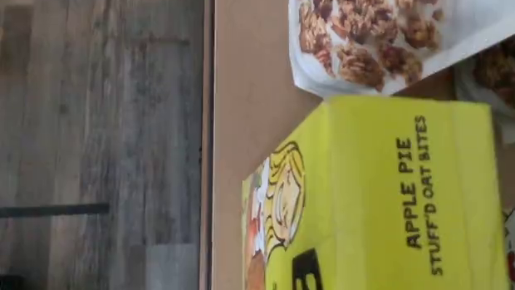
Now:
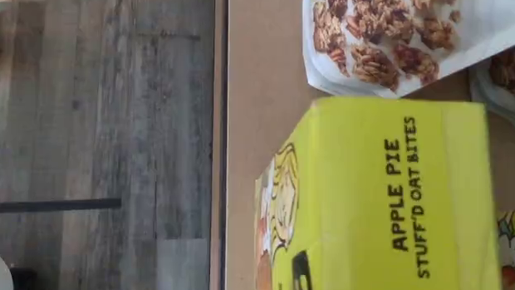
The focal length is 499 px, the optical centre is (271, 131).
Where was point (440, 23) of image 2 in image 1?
[423, 22]
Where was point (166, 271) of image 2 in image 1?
[155, 276]
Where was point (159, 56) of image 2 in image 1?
[147, 61]
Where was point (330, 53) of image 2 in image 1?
[315, 54]
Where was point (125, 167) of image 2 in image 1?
[114, 172]
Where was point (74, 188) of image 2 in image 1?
[62, 193]
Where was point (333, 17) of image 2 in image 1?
[318, 18]
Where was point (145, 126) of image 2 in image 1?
[134, 131]
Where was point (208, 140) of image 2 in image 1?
[198, 144]
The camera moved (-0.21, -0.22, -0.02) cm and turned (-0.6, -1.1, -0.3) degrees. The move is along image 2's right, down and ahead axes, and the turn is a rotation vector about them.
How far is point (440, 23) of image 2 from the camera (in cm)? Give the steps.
Same point in image 1: (423, 22)
Lens distortion: small
Corrected for the turn = (423, 22) rotated by (0.6, 1.1, 0.3) degrees = (434, 17)
Parallax in x = 434 - 440 = -6 px, too small to triangulate
Depth ≈ 19.5 cm
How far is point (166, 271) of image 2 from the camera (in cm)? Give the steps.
Same point in image 1: (155, 276)
Lens distortion: small
Corrected for the turn = (155, 276) rotated by (0.6, 1.1, 0.3) degrees = (165, 269)
Parallax in y = 269 - 271 = -2 px, too small to triangulate
Depth ≈ 94.9 cm
